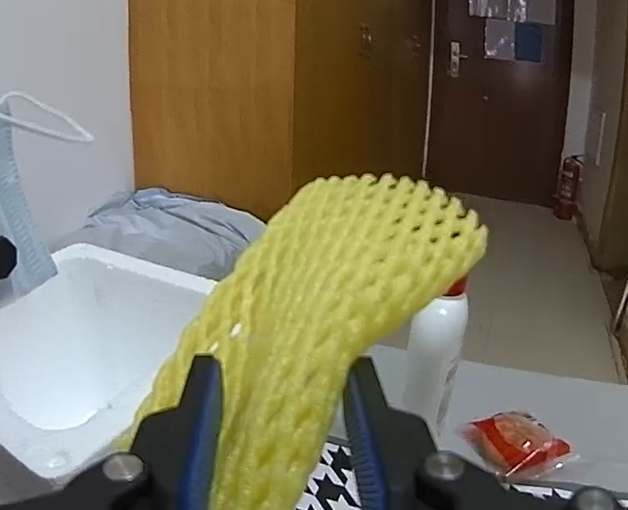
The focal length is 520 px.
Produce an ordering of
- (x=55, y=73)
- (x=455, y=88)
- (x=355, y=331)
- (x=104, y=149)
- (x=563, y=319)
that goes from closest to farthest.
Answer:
(x=355, y=331)
(x=55, y=73)
(x=104, y=149)
(x=563, y=319)
(x=455, y=88)

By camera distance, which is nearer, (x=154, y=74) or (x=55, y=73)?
(x=55, y=73)

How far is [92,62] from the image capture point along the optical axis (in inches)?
53.73

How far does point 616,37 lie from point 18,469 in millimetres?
3148

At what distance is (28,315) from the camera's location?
31.4 centimetres

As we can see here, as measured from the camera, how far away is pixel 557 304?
222.0 cm

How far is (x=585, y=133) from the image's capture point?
3.223 metres

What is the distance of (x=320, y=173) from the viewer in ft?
5.538

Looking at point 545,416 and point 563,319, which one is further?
point 563,319

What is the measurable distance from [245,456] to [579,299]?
2527 mm

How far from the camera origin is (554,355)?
183.8 cm

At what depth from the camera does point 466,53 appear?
3.408 meters

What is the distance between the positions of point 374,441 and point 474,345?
194.8 cm

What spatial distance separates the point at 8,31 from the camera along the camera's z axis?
105.1 cm

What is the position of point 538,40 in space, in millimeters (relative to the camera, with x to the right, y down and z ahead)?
(1624, -1508, 3181)

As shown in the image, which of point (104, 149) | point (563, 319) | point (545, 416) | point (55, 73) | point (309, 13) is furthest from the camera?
point (563, 319)

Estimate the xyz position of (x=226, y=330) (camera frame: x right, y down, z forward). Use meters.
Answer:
(-0.023, 0.020, 0.134)

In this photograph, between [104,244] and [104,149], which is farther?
[104,149]

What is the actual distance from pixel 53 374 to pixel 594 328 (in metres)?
2.206

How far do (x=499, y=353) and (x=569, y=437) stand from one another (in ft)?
5.079

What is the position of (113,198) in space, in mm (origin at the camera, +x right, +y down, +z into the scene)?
(-661, -186, 1601)

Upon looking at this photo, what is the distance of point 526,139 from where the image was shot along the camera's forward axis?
347.5 cm

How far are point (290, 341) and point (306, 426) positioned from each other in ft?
0.070
